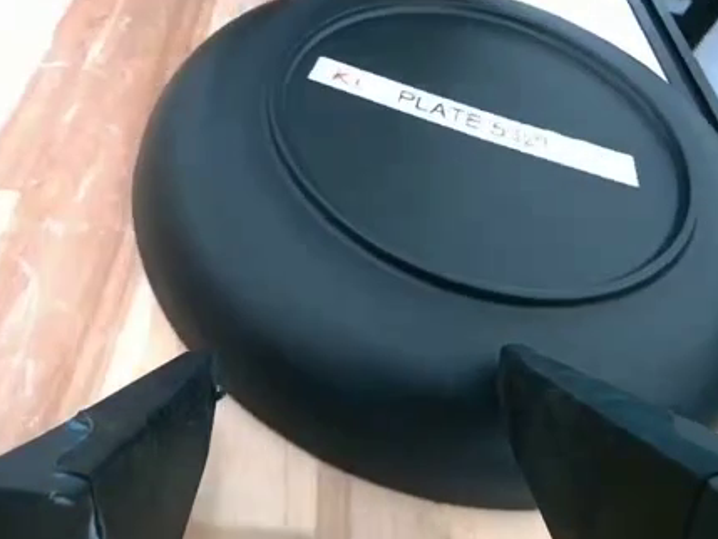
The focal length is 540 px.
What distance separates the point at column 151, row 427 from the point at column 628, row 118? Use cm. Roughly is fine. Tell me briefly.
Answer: It comes to 17 centimetres.
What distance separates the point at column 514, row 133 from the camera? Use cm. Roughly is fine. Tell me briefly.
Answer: It's roughly 16 centimetres from the lens.
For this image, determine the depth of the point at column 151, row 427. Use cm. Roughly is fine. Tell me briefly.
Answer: 7 centimetres.
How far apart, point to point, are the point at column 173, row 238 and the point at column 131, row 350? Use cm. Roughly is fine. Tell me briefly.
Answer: Close to 3 centimetres.
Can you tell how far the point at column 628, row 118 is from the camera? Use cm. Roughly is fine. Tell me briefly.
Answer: Estimated at 18 centimetres.
